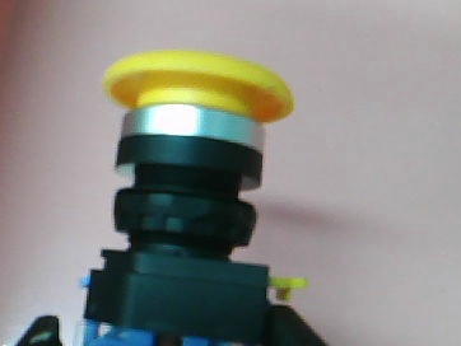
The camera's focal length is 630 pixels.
The yellow-orange cap — depth? Measure in m. Answer in JSON.
Answer: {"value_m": 0.106}
What length does the yellow-orange cap have? Measure in m. Answer in JSON.
Answer: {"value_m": 0.033}
